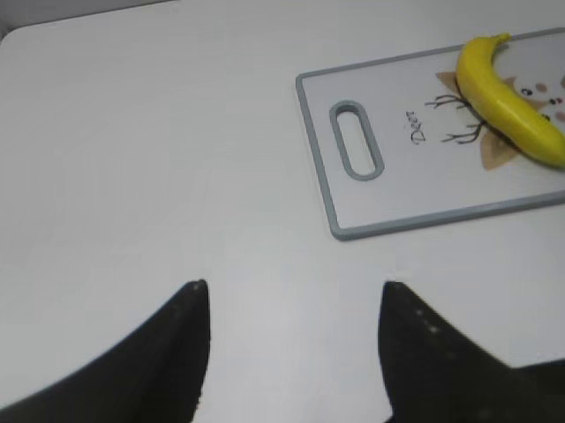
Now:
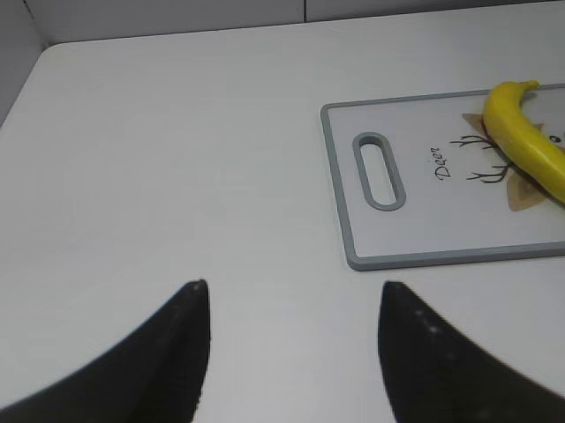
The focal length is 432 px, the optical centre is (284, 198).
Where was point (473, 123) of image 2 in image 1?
[447, 82]
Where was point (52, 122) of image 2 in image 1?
[25, 116]
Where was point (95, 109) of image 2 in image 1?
[67, 98]
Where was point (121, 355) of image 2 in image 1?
on the gripper
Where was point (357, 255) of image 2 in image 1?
[341, 226]
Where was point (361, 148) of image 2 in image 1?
[338, 118]
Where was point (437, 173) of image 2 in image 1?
[413, 137]
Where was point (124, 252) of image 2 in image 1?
[116, 244]
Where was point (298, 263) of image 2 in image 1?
[285, 240]
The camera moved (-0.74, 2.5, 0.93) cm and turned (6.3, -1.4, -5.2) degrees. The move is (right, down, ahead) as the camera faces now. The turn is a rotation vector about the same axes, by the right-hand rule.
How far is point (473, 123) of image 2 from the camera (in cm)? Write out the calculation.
Match in image 1: (447, 82)
Lens distortion: small
Corrected for the turn = (447, 82) rotated by (-6.3, 1.4, 5.2) degrees = (463, 146)
Shift in y = 146 - 123 = 23 px
Pixels from centre = 146 - 198 = -52 px
Depth = (focal length * move down - pixels from centre * move ahead) / shift = (432 * 2.5 - (-52) * 0.93) / 23 = (1080 - (-48.36)) / 23 = 1128.36 / 23 = 49.1 cm
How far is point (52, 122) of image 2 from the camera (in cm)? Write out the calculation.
Match in image 1: (25, 116)
Lens distortion: small
Corrected for the turn = (25, 116) rotated by (-6.3, 1.4, 5.2) degrees = (50, 143)
Shift in y = 143 - 122 = 21 px
Pixels from centre = 143 - 198 = -55 px
Depth = (focal length * move down - pixels from centre * move ahead) / shift = (432 * 2.5 - (-55) * 0.93) / 21 = (1080 - (-51.15)) / 21 = 1131.15 / 21 = 53.9 cm
